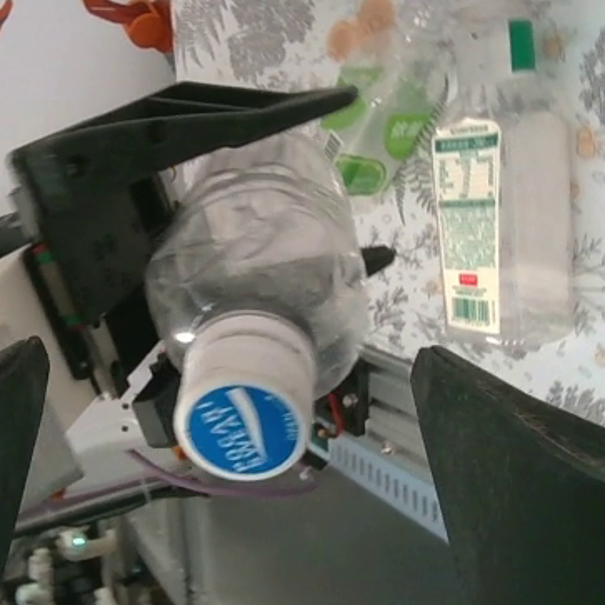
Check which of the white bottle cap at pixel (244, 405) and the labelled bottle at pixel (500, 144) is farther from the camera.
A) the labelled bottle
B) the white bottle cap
A
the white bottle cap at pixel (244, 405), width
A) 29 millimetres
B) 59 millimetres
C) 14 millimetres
A
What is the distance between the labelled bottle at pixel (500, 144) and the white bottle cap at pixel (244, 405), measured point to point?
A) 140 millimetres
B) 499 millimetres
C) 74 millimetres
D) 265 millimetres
D
